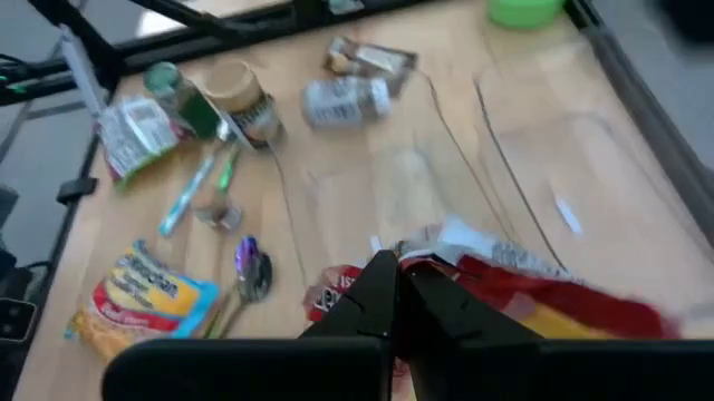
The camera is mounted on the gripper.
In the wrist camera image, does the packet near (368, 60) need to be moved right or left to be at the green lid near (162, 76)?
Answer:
left
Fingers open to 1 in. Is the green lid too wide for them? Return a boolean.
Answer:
true
